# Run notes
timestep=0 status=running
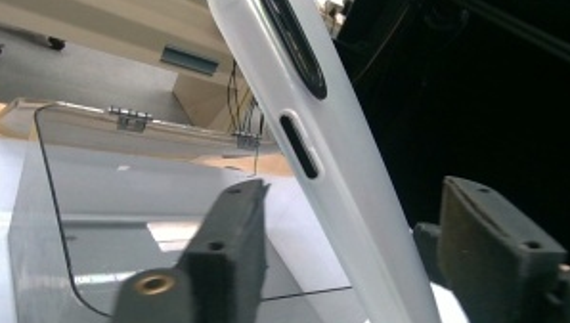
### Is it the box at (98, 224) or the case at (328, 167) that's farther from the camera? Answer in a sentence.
Of the box at (98, 224) and the case at (328, 167), the camera is farther from the box.

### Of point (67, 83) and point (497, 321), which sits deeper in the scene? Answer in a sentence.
Of point (67, 83) and point (497, 321), the one farther from the camera is point (67, 83).

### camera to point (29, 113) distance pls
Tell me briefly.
The estimated depth of point (29, 113) from the camera is 0.297m.

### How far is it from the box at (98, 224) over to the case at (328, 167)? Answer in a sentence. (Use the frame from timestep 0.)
Measured in 3D, the distance from the box at (98, 224) to the case at (328, 167) is 0.291m.

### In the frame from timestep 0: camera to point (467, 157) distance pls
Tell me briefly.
The z-distance from the camera to point (467, 157) is 1.241m.

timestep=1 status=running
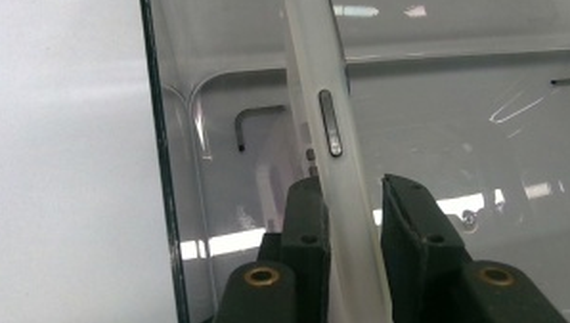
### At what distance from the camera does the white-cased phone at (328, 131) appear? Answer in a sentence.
Seen from the camera, the white-cased phone at (328, 131) lies at a depth of 0.104m.

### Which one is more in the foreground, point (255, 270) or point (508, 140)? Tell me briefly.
Depth-wise, of point (255, 270) and point (508, 140), the nearer is point (255, 270).

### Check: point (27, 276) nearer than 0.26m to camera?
Yes.

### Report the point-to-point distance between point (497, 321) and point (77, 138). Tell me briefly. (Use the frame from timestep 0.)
The 3D distance between point (497, 321) and point (77, 138) comes to 0.291m.

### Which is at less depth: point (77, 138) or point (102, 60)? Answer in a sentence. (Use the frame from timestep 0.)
Between point (102, 60) and point (77, 138), the nearer to the camera turns out to be point (77, 138).

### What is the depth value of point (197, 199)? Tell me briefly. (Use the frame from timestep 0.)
Along the camera's viewing axis, point (197, 199) is 0.394m out.

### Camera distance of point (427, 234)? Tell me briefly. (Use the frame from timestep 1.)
The distance between the lens and point (427, 234) is 0.078m.

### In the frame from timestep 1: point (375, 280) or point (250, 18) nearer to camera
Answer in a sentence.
Between point (375, 280) and point (250, 18), the lens is nearest to point (375, 280).

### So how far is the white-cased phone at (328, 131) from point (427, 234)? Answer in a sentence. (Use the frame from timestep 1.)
Going straight from the white-cased phone at (328, 131) to point (427, 234) covers 0.038m.

